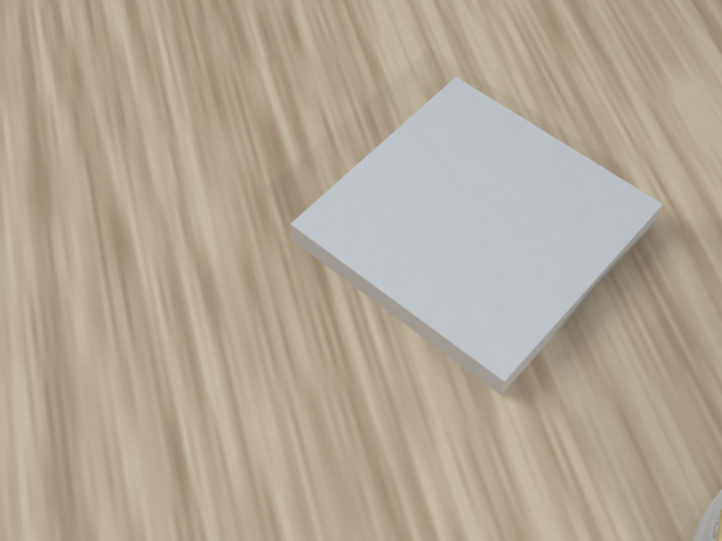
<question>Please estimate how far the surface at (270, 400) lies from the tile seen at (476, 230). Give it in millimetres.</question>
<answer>Just about 79 millimetres.</answer>
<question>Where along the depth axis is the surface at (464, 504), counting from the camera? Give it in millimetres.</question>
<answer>The surface at (464, 504) sits about 267 millimetres away.</answer>
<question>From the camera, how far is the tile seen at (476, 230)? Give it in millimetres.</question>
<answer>Maybe 305 millimetres.</answer>
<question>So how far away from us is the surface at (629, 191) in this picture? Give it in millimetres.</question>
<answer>313 millimetres.</answer>
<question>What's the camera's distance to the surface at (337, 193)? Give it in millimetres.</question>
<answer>Around 313 millimetres.</answer>
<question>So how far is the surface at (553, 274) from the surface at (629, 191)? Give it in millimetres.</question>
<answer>The distance is about 40 millimetres.</answer>
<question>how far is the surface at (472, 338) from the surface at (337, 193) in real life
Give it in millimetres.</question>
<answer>Around 64 millimetres.</answer>
